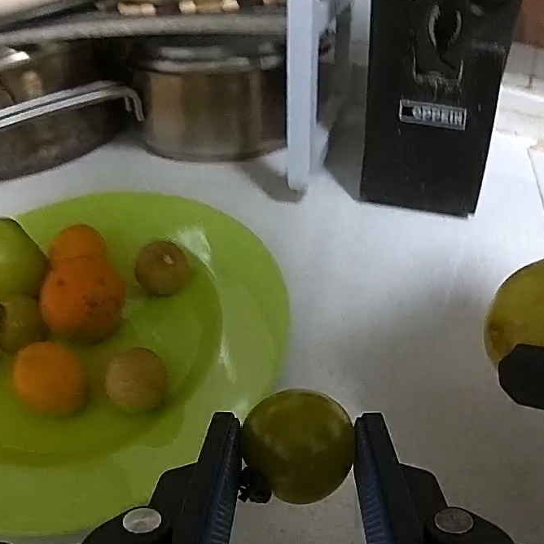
Which item is narrower across in real life, the small dark-green round fruit at column 300, row 439 or the green apple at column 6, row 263?

small dark-green round fruit

Please say which way the green plate at column 1, row 468 must be moved horizontally for it to be centred in this photo.

right

Regarding the picture, is the green apple down or up from the green plate at column 1, row 468?

up

